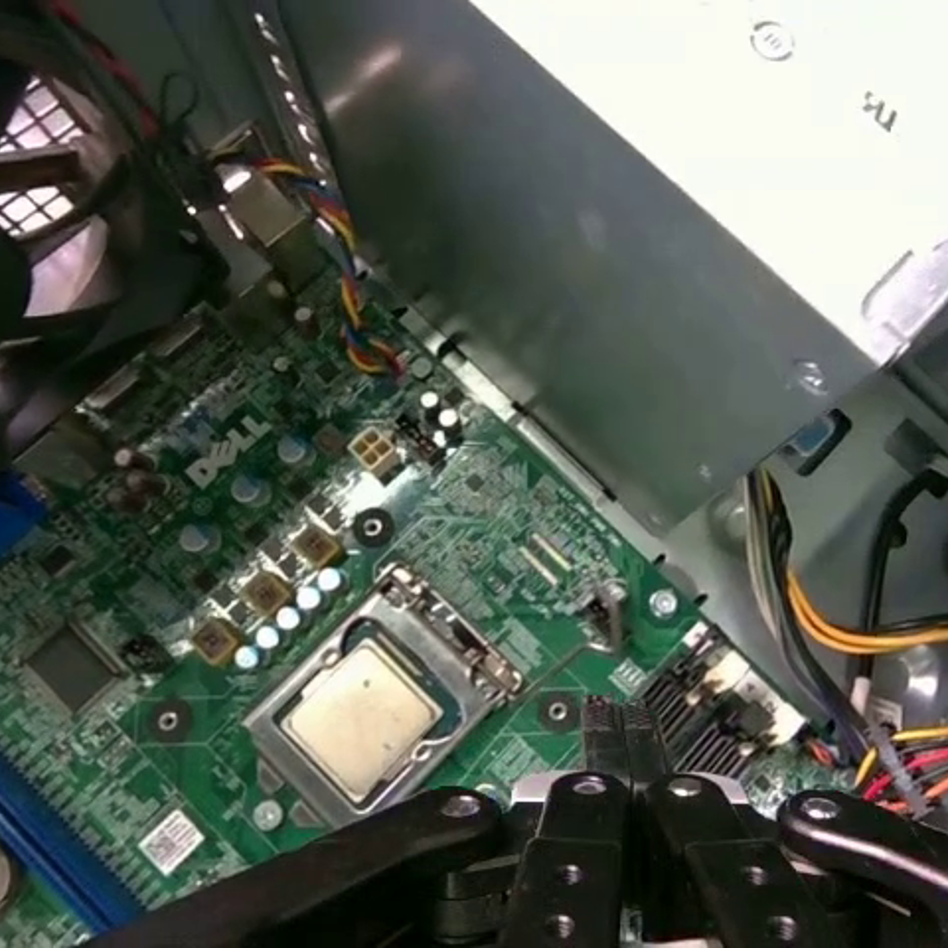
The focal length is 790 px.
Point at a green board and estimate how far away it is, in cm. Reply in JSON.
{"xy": [492, 524], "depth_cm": 23.3}
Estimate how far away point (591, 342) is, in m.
0.166
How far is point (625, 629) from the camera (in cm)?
22.8
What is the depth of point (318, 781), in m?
0.210
